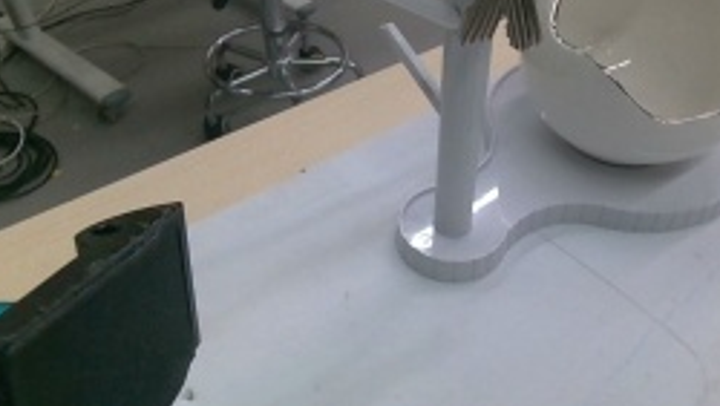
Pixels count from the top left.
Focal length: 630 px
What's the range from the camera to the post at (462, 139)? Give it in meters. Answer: 0.278 m
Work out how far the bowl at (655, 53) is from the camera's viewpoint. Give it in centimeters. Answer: 37.1 cm
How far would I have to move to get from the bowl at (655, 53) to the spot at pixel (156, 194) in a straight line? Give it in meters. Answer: 0.317 m
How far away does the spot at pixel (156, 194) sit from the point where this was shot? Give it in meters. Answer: 0.385 m
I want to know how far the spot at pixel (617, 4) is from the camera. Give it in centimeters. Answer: 36.1 cm
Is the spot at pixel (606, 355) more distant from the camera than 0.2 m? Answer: yes
